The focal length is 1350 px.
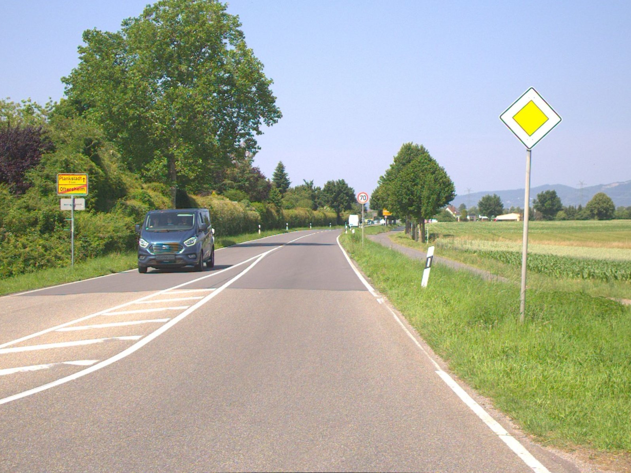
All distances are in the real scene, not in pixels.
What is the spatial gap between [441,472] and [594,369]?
450cm

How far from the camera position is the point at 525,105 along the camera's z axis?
1748cm

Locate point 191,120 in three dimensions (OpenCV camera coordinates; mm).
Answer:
(-6954, -6431, 75497)

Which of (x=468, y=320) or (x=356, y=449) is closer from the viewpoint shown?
(x=356, y=449)

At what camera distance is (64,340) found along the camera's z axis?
1707 centimetres

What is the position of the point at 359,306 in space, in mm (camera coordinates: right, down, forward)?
(762, 1223, 23726)

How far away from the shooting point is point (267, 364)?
14277 millimetres

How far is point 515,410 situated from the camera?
34.7ft

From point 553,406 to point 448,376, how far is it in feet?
8.88

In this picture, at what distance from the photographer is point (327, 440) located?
9291 mm

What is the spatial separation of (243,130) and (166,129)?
188 inches

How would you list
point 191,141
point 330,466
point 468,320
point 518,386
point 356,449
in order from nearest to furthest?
point 330,466 < point 356,449 < point 518,386 < point 468,320 < point 191,141

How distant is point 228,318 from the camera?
2073 centimetres

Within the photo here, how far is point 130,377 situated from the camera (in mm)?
12969

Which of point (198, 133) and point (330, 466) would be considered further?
point (198, 133)

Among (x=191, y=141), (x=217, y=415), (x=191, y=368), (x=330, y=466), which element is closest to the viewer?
(x=330, y=466)

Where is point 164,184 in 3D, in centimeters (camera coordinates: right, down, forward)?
(-833, -285, 7430)

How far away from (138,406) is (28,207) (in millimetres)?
42011

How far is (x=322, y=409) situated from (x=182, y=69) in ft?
221

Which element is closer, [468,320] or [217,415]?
[217,415]

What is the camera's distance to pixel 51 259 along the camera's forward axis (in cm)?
4604

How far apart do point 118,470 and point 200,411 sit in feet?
8.05

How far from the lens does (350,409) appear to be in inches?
427
